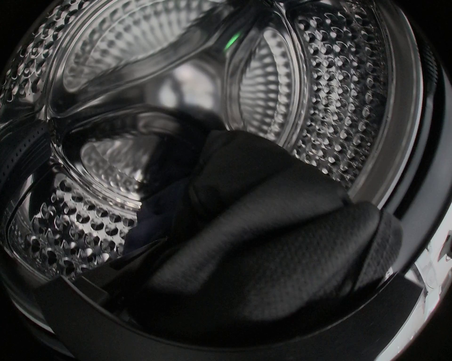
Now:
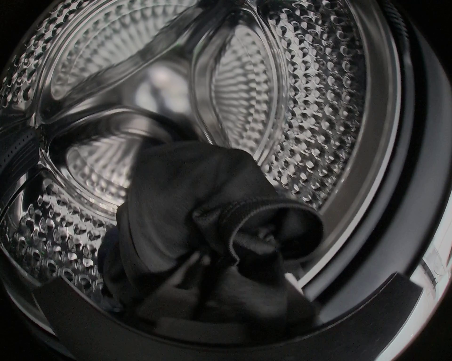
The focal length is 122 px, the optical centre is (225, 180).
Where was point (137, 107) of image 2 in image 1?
[160, 105]
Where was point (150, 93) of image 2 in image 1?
[174, 92]
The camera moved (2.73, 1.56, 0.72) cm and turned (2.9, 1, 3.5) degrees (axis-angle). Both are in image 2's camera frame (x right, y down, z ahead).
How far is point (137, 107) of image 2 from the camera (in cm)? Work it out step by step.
Same point in image 1: (160, 105)
Lens distortion: too large to triangulate
Depth by eye: about 13.9 cm
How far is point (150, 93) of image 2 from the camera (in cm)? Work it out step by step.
Same point in image 1: (174, 92)
Lens distortion: too large to triangulate
Depth by eye: about 13.5 cm
